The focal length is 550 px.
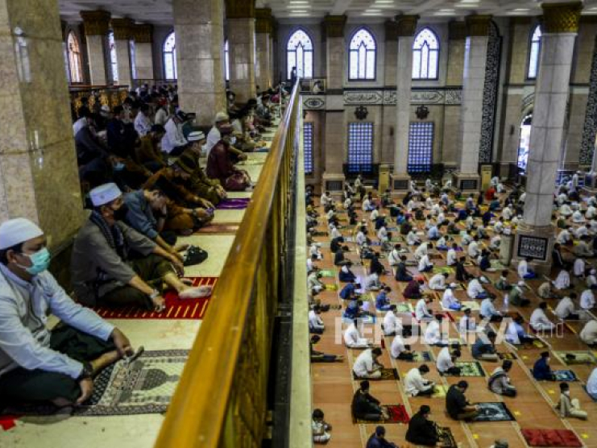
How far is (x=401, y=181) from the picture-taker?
64.4 ft

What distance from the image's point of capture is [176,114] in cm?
798

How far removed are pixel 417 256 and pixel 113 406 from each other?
1131 centimetres

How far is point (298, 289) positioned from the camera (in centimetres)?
347

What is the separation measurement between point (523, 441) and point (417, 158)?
16.0m

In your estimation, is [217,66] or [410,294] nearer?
[217,66]

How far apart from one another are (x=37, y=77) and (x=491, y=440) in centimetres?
657

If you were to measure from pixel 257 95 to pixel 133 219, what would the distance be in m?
10.8

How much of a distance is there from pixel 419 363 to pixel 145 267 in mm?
6323

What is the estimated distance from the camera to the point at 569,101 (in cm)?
2034

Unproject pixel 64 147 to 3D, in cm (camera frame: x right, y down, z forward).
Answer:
(-145, -47, 338)

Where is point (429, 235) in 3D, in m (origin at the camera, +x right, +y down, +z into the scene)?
(3.50, 0.31, 14.75)

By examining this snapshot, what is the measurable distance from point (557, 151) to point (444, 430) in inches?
276

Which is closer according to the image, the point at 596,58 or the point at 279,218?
the point at 279,218

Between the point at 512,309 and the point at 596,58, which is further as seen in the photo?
the point at 596,58

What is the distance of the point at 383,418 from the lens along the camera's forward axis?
7394 millimetres

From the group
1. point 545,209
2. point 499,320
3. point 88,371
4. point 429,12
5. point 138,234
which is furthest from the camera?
point 429,12

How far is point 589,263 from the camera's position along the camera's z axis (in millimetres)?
13029

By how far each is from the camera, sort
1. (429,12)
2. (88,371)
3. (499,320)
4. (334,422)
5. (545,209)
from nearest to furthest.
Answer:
(88,371), (334,422), (499,320), (545,209), (429,12)

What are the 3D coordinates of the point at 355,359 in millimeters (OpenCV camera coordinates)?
(915, 2173, 8828)

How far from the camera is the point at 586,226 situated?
1534cm

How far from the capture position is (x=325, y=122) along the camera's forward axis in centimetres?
2030

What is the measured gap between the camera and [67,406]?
89.9 inches
